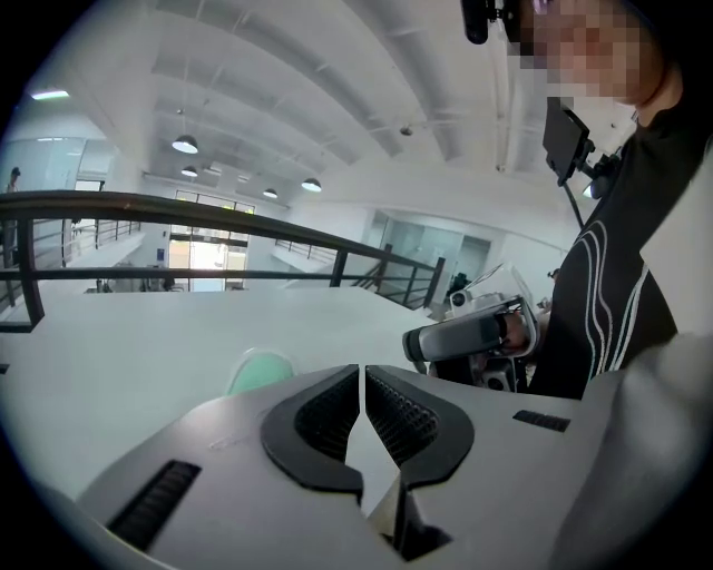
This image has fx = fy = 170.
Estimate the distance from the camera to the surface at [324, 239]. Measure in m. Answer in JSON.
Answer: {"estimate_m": 0.90}
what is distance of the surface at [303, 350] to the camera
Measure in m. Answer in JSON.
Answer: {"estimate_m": 0.36}
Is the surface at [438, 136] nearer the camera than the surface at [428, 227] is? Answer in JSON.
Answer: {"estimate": true}
